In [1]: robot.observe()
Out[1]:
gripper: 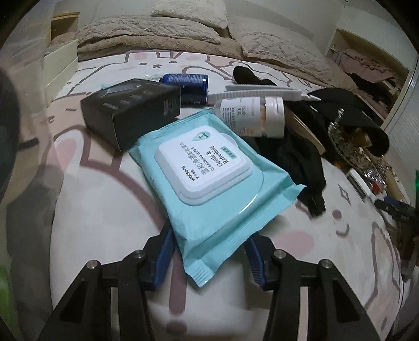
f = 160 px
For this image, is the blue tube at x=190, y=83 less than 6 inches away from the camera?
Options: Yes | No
No

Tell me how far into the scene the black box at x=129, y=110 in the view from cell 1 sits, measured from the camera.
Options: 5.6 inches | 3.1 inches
5.6 inches

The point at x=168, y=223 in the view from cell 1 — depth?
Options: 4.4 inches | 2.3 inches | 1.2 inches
4.4 inches

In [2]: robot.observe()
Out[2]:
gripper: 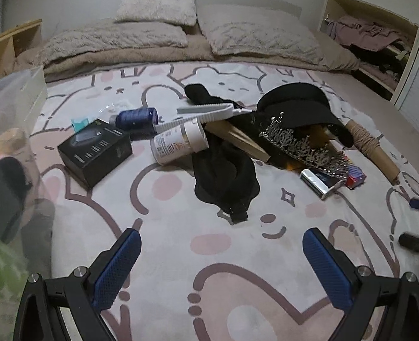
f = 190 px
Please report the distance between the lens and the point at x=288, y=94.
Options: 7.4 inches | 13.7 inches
13.7 inches

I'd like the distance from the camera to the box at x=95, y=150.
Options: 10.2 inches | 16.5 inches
10.2 inches

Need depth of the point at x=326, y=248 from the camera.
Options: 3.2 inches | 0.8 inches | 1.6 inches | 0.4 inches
3.2 inches

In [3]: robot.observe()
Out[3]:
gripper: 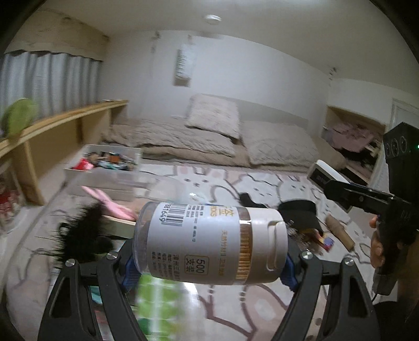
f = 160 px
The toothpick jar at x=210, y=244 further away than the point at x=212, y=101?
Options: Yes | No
No

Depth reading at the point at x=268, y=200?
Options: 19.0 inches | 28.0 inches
28.0 inches

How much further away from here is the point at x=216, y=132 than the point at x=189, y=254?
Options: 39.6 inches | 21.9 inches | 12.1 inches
39.6 inches

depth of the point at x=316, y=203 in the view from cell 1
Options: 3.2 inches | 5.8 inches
5.8 inches

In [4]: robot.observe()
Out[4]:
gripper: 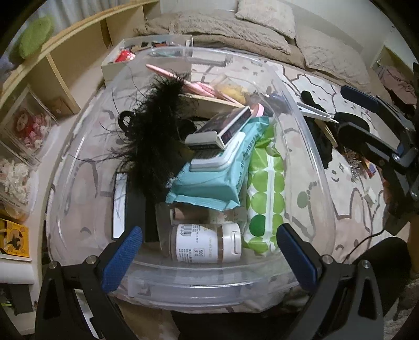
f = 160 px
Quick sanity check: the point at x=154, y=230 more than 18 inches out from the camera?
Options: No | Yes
No

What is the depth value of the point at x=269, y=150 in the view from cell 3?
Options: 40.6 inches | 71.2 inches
40.6 inches

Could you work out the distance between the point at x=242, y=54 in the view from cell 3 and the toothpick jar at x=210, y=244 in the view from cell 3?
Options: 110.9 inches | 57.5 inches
57.5 inches

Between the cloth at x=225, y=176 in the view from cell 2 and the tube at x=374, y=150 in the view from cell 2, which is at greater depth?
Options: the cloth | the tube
the tube

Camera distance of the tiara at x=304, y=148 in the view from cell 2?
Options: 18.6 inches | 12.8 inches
12.8 inches

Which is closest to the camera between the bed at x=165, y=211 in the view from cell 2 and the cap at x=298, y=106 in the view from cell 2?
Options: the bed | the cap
the bed

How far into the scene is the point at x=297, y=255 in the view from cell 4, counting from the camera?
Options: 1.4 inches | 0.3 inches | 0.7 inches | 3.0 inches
3.0 inches

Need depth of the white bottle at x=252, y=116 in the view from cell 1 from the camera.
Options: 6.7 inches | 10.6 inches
6.7 inches

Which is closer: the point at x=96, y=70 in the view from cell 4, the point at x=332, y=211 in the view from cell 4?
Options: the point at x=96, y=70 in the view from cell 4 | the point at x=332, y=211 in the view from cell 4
the point at x=332, y=211 in the view from cell 4

